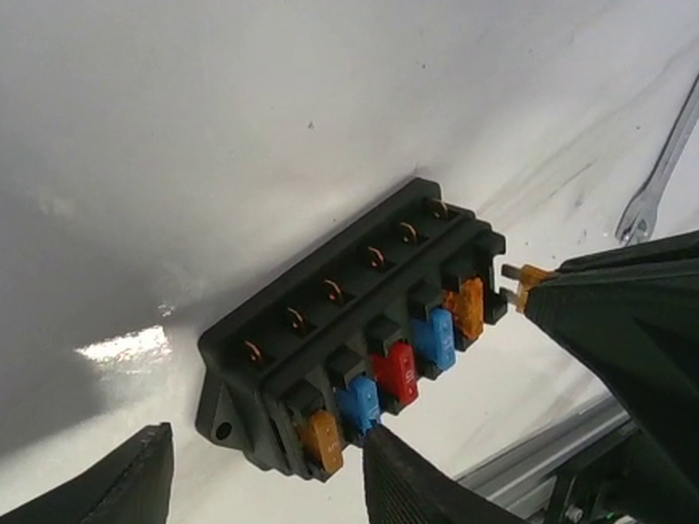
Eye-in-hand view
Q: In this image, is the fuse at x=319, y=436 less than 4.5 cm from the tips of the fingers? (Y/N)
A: Y.
